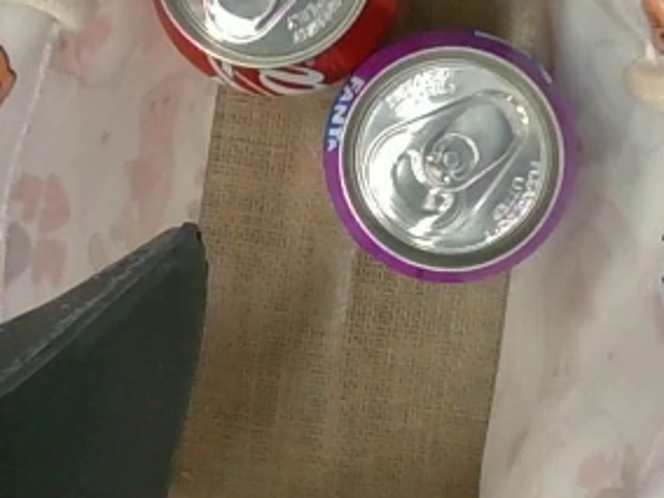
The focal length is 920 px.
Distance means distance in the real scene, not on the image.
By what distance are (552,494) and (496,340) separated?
9.1 centimetres

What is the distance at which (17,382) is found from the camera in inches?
3.60

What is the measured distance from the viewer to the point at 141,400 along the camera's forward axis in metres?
0.123

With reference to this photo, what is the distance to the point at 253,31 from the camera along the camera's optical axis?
0.219 m

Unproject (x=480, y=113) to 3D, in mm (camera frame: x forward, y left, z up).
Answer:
(214, -36, 32)

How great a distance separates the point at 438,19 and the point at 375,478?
0.168m

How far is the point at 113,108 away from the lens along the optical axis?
26.2 centimetres

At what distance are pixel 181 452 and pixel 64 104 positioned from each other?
16.1 cm

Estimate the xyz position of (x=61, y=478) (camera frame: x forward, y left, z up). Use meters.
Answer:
(0.100, 0.027, -0.023)

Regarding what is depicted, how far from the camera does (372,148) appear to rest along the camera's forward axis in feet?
0.721

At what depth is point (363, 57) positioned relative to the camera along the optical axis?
9.02 inches

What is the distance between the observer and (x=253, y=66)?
22.0 cm

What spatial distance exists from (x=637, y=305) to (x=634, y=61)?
0.072 m

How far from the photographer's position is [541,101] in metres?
0.213

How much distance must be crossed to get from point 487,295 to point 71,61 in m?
0.171

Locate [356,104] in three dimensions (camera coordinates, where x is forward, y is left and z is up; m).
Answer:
(0.219, -0.006, 0.035)

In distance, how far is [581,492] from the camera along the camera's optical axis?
0.237m

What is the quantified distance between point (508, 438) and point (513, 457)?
0.72 inches
